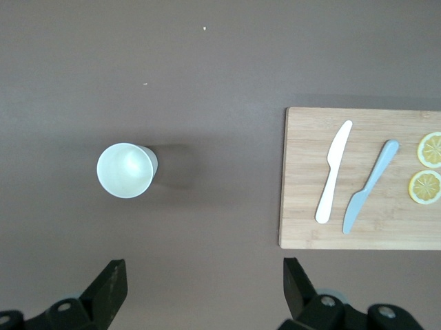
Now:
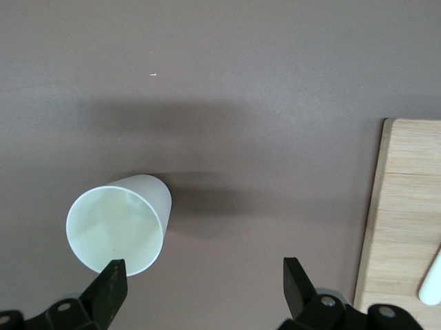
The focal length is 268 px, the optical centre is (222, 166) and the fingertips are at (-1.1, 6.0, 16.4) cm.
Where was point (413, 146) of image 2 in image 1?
[302, 123]
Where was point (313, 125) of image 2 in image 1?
[244, 112]
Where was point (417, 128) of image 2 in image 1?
[303, 112]
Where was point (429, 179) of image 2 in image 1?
[314, 143]
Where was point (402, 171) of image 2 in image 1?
[297, 138]
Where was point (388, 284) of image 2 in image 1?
[297, 212]
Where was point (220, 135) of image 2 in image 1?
[188, 120]
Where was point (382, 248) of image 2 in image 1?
[290, 188]
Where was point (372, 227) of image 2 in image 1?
[283, 175]
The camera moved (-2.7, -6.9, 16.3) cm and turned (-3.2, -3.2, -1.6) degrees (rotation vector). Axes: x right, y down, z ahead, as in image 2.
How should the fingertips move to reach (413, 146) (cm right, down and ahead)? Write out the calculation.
In image 1: (302, 123)
Lens distortion: small
With the camera's turn undone = (302, 123) rotated by (3.2, 3.2, 1.6) degrees = (321, 109)
Parallax in x = 321 − 413 = -92 px
Pixels from centre = 321 − 222 = 99 px
Depth = (focal length × move right − pixels from centre × move ahead) ÷ parallax = (268 × (-2.7) − 99 × 16.3) ÷ (-92) = (-723.6 − 1613.7) ÷ (-92) = -2337.3 ÷ (-92) = 25.4 cm
Right of the camera ≈ 18.5 cm
Down from the camera ≈ -1.9 cm
From the fingertips = (right, down, depth) − fingertips = (18.5, -1.9, 25.4) − (-1.1, 6.0, 16.4) = (19.6, -7.9, 9.0) cm
Would closing now pinch that exact spot? no
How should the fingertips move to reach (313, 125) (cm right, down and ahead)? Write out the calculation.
In image 1: (244, 112)
Lens distortion: small
With the camera's turn undone = (244, 112) rotated by (3.2, 3.2, 1.6) degrees = (261, 97)
Parallax in x = 261 − 313 = -52 px
Pixels from centre = 261 − 222 = 39 px
Depth = (focal length × move right − pixels from centre × move ahead) ÷ parallax = (268 × (-2.7) − 39 × 16.3) ÷ (-52) = (-723.6 − 635.7) ÷ (-52) = -1359.3 ÷ (-52) = 26.1 cm
Right of the camera = (x − centre x) × depth ÷ focal length = (313 − 222) × 26.1 ÷ 268 = 8.9 cm
Down from the camera = (y − centre y) × depth ÷ focal length = (125 − 166) × 26.1 ÷ 268 = -4.0 cm
From the fingertips = (right, down, depth) − fingertips = (8.9, -4.0, 26.1) − (-1.1, 6.0, 16.4) = (10.0, -10.0, 9.7) cm
Would closing now pinch that exact spot? no
